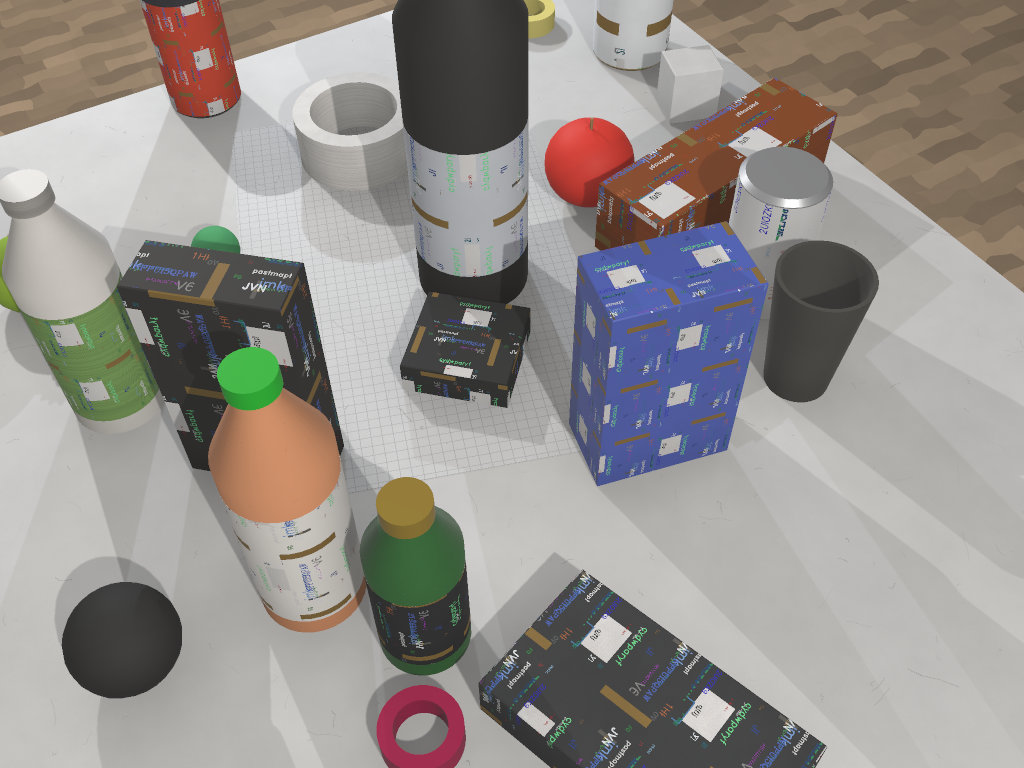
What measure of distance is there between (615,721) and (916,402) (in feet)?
1.146

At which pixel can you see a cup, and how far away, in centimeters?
(809, 328), 70.9 centimeters

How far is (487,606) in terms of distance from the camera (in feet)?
2.223

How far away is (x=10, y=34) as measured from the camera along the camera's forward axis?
2481 mm

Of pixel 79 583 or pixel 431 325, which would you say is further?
pixel 431 325

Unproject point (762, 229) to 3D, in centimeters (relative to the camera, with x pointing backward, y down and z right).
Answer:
(-76.0, -11.0, 17.8)

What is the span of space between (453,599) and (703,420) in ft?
0.723

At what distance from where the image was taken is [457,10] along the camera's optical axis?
649mm

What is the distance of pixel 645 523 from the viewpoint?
2.347ft

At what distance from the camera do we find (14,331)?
2.727ft

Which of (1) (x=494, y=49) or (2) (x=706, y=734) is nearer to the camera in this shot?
(2) (x=706, y=734)

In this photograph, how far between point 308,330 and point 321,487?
4.66 inches

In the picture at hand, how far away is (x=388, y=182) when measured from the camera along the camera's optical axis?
93.7 centimetres

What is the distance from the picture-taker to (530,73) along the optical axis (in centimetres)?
104.2

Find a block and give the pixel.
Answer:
(689, 84)

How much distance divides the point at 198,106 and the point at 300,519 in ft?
1.826

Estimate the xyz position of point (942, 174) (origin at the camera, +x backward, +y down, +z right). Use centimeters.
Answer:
(-213.5, -41.8, 86.0)

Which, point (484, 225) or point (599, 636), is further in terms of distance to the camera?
point (484, 225)

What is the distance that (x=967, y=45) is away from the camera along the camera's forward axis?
7.935 ft
